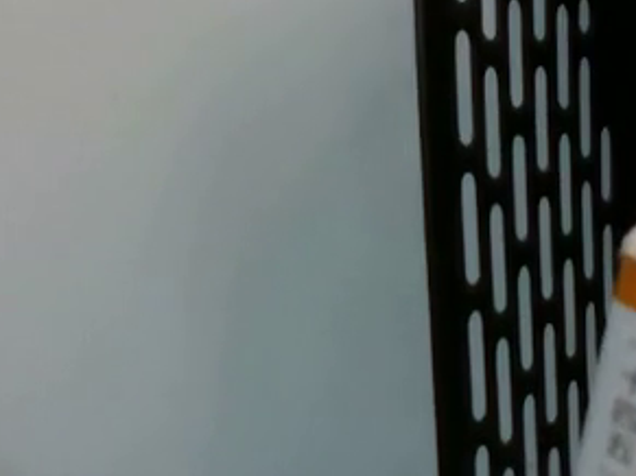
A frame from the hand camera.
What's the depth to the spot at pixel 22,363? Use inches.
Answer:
It's 22.7 in away.
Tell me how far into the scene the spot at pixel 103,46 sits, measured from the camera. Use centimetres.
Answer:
Maybe 48.2 cm.
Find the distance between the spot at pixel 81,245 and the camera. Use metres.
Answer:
I'd estimate 0.527 m.
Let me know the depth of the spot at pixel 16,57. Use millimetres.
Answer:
I'd estimate 503 mm.
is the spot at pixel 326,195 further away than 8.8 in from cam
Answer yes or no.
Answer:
yes
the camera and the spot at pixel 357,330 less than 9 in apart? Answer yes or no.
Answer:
no
